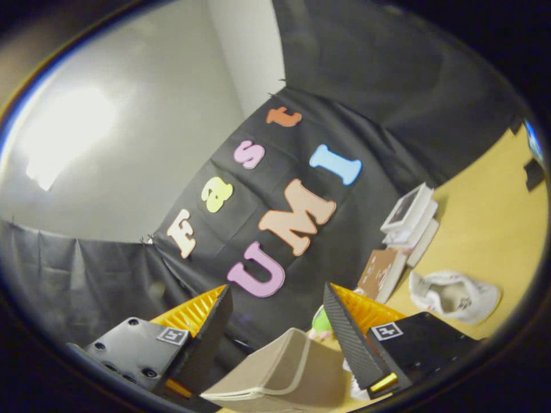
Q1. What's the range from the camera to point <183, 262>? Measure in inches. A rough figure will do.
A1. 47

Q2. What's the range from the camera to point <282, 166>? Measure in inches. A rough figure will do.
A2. 46

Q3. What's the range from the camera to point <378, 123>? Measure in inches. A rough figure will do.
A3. 40

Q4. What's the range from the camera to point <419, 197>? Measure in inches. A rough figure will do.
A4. 18

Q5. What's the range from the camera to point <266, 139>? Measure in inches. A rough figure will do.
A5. 50

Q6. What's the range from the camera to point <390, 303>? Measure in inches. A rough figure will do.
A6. 15

